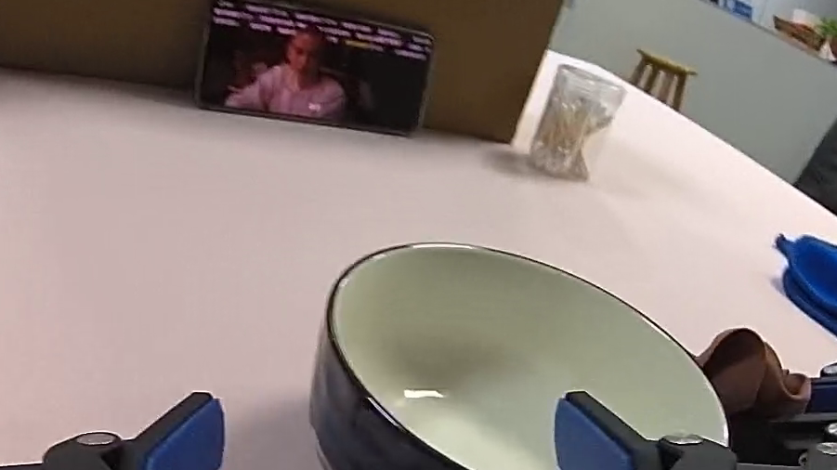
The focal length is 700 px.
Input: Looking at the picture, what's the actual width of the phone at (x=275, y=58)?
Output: 3.0in
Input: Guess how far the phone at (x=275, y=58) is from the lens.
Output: 17.5in
